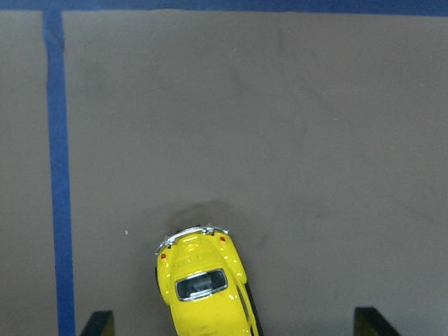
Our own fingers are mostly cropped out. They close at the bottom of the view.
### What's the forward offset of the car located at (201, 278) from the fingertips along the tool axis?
Roughly 1.6 inches ahead of the tips.

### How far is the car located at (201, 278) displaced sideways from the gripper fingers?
Approximately 0.5 inches to the left.

